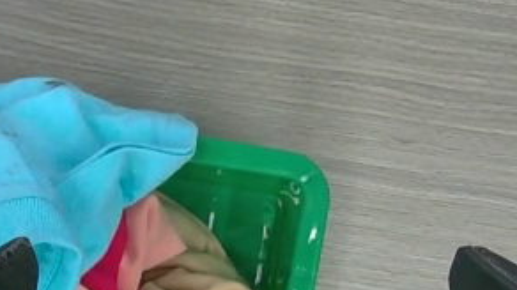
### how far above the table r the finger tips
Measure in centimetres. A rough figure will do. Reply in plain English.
The tool tip's height over the table is 20 cm.

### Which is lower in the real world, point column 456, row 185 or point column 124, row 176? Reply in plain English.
The one that's lower is point column 456, row 185.

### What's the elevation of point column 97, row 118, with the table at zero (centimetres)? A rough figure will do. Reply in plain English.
Relative to the table, the height of point column 97, row 118 is 7 cm.

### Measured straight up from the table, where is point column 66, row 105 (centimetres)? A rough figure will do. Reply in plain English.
Relative to the table, the height of point column 66, row 105 is 7 cm.

